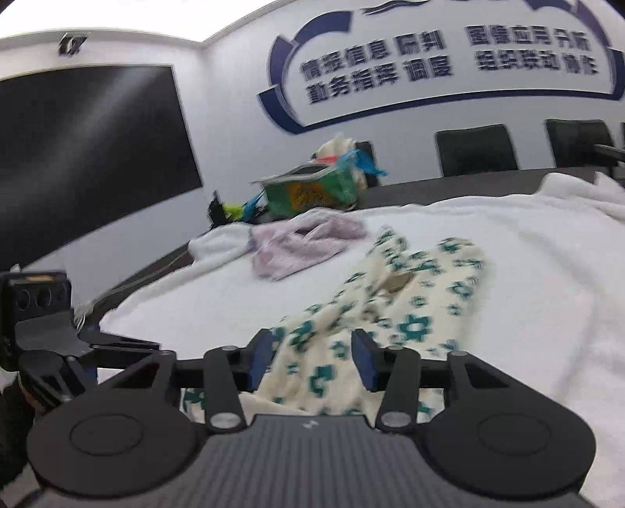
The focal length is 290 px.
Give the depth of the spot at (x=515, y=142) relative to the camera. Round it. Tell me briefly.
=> Estimated at 1.9 meters.
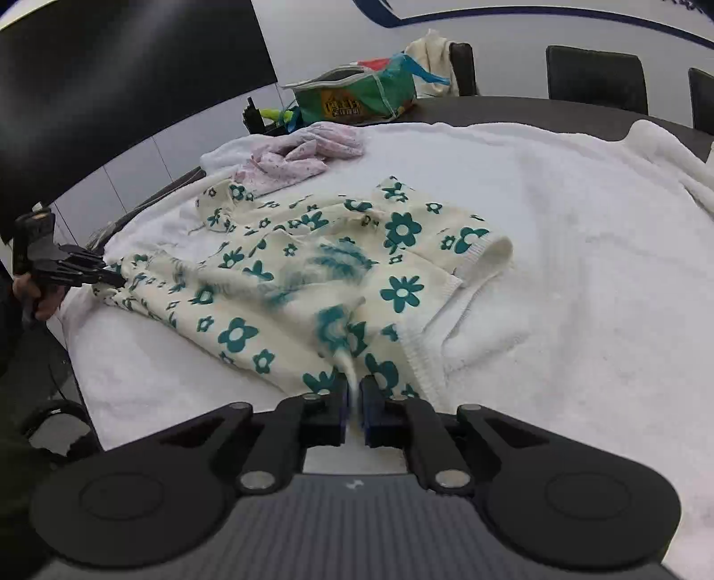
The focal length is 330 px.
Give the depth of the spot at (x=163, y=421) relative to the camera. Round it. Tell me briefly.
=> Estimated at 0.2 meters.
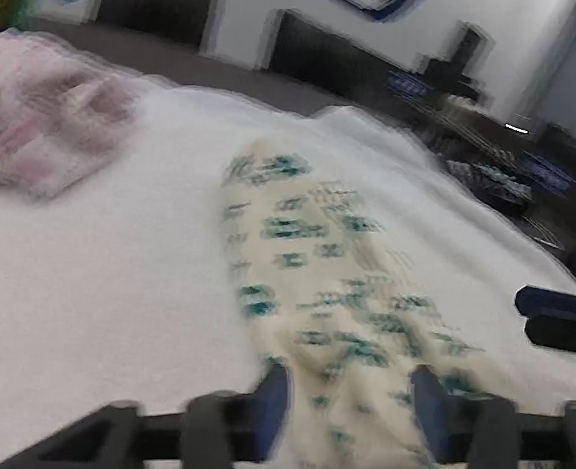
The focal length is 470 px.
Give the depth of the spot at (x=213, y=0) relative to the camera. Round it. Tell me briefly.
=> Estimated at 1.6 meters.
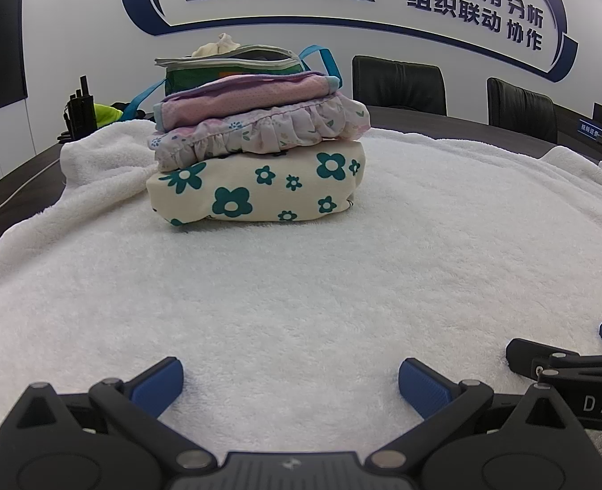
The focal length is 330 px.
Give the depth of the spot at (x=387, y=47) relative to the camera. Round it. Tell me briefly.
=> Estimated at 2.1 meters.
